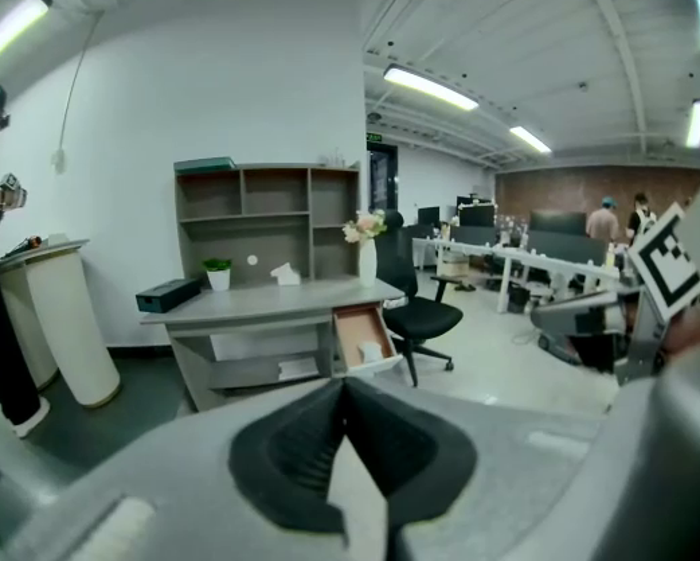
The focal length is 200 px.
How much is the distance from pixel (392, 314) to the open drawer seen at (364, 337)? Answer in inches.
19.8

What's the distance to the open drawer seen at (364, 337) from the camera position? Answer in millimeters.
801

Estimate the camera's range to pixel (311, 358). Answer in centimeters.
104.5

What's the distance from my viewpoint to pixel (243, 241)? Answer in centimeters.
93.8

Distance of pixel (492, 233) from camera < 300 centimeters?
Yep.

